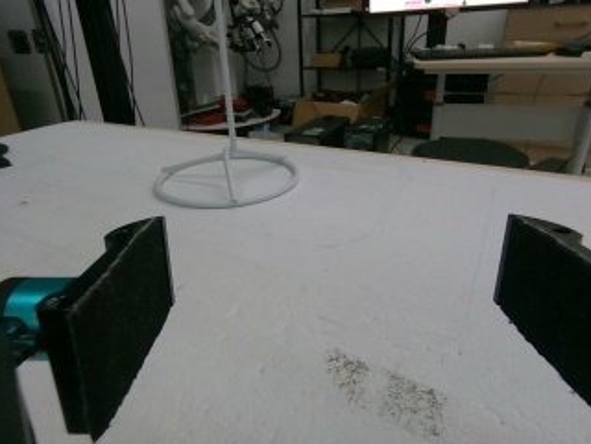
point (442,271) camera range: 235 mm
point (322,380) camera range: 167 mm
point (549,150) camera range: 2151 mm
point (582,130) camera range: 1536 mm
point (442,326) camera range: 193 mm
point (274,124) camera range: 2886 mm
